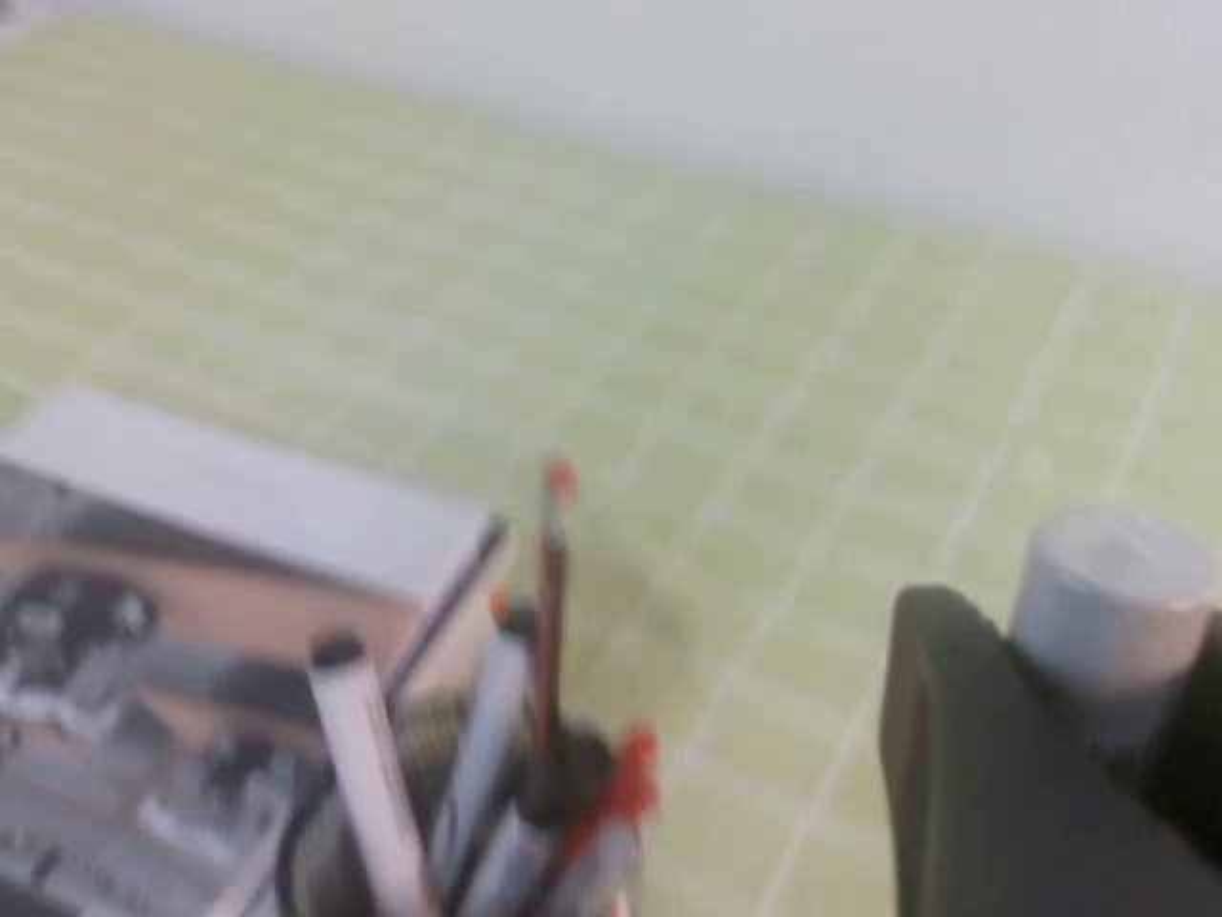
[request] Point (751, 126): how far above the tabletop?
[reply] 27mm
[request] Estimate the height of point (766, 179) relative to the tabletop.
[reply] 0mm
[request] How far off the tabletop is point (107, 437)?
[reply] 67mm
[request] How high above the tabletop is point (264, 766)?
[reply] 68mm
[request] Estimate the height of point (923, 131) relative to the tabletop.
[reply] 46mm
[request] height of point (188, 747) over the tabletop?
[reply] 68mm
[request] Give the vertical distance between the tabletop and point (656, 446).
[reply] 0mm
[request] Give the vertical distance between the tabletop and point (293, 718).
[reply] 69mm
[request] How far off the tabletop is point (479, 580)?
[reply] 58mm
